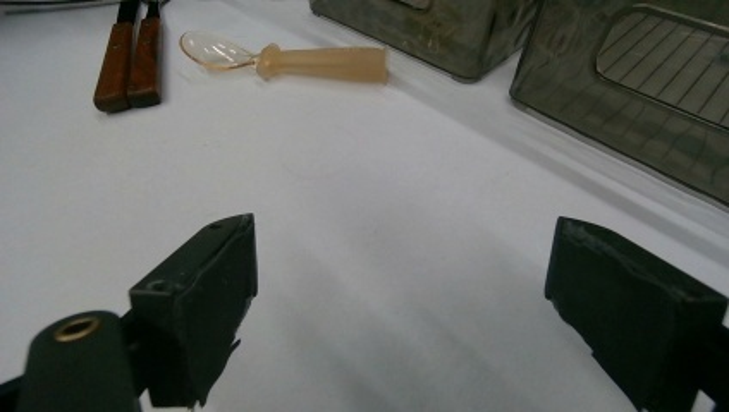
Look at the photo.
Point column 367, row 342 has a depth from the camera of 12 cm.
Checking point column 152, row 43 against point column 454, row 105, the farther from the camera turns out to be point column 152, row 43.
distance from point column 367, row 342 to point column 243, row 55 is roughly 20 cm
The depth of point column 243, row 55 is 24 cm.
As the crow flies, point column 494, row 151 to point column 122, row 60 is 22 cm.
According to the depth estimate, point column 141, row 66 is 22 cm from the camera.
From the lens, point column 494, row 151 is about 18 cm away.
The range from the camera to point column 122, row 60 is 23 cm.
